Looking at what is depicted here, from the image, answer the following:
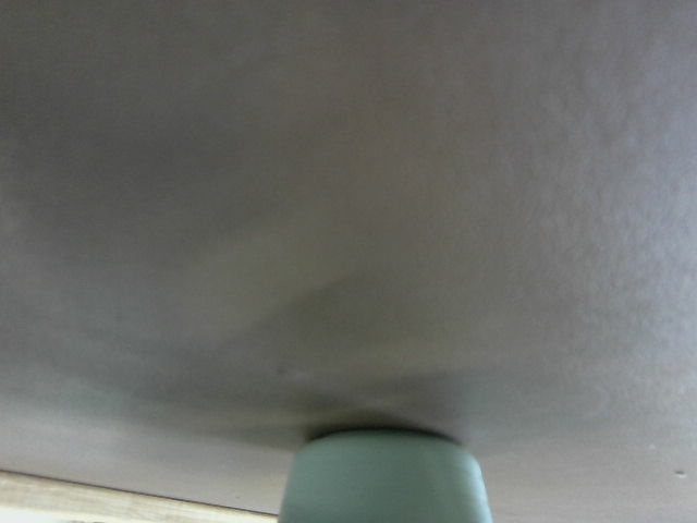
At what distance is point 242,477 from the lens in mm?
230

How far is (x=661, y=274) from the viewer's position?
2.59 inches

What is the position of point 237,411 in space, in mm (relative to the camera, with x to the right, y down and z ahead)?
(-30, 40, 134)

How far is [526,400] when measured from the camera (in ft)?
0.37

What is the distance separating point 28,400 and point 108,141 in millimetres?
119

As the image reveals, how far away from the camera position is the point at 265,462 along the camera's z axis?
0.19 m

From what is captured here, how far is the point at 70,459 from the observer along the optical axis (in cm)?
21.4

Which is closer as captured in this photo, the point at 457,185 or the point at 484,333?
the point at 457,185

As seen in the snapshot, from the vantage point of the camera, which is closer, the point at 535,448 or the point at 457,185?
the point at 457,185

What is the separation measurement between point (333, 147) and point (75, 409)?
0.431ft

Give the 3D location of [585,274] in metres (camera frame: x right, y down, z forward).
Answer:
(0.031, 0.002, 0.067)

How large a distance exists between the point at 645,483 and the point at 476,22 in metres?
0.21

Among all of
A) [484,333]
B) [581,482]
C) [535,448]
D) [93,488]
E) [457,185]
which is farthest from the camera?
[93,488]

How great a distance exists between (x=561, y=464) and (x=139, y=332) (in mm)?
142

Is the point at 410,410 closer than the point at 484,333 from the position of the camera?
No

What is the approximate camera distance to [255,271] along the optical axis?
0.234 ft

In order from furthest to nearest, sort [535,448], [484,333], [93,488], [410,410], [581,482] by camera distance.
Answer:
[93,488] → [581,482] → [535,448] → [410,410] → [484,333]

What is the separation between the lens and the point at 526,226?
5.9 centimetres

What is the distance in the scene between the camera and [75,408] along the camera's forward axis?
141 millimetres

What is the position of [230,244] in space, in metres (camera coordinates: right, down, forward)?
(-0.016, -0.002, 0.066)

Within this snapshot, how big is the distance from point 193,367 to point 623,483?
0.17 m

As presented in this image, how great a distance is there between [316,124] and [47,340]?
0.08 m

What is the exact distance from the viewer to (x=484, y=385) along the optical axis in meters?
0.11
